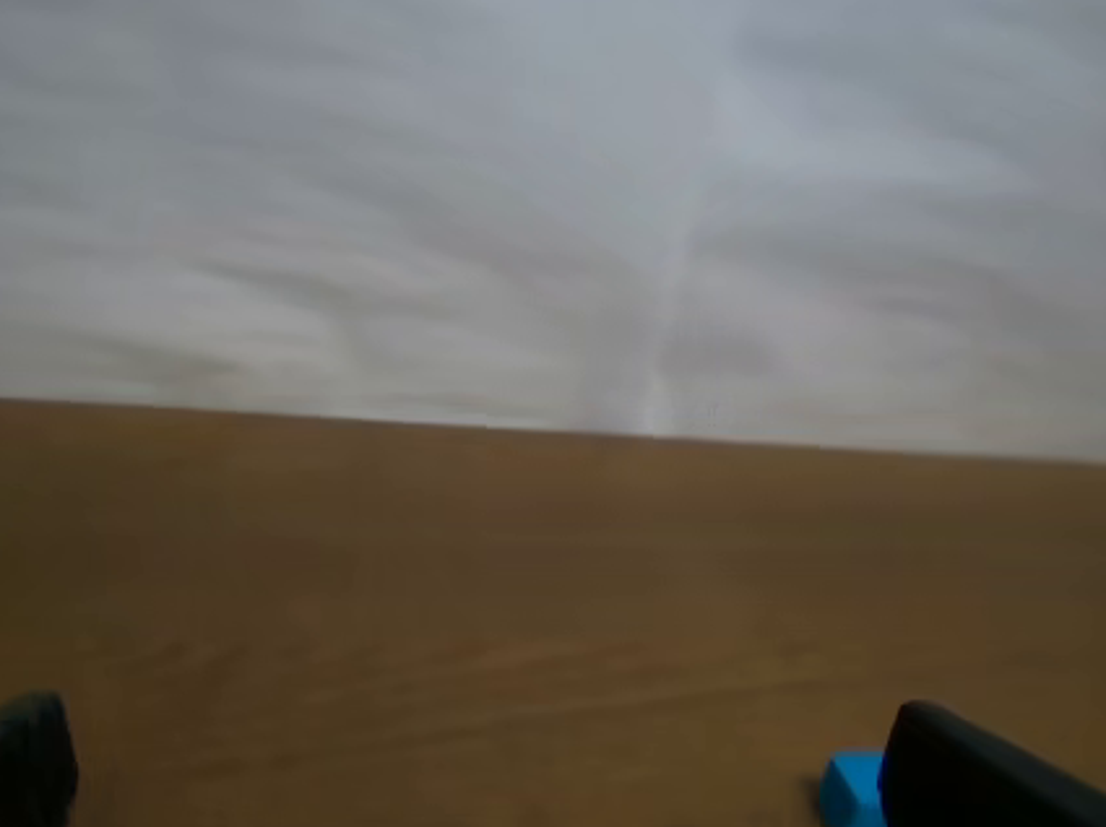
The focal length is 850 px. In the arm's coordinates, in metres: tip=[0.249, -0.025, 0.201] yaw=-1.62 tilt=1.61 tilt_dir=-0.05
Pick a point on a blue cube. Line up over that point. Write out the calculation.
Blue cube: pixel (852, 799)
Going straight down, the gripper lands: below the image
Error right in the image ≈ 0.174 m
Error up in the image ≈ 0.190 m
Image right, in the arm's axes = (cos(yaw), sin(yaw)) = (cos(-1.62), sin(-1.62)) = (-0.049, -0.999)
Image up, in the arm's axes = (-sin(yaw), cos(yaw)) = (0.999, -0.049)
Move = error right × image right + error up × image up = 0.174 × (-0.049, -0.999) + 0.190 × (0.999, -0.049) = (0.181, -0.183) m
New position = tip + move = (0.249, -0.025) + (0.181, -0.183) = (0.430, -0.208) m
Length of the move = √(0.181² + (-0.183)²) = 0.257 m
Lined up before moving (within 0.02 m)? 0.257 ≥ 0.02, so no
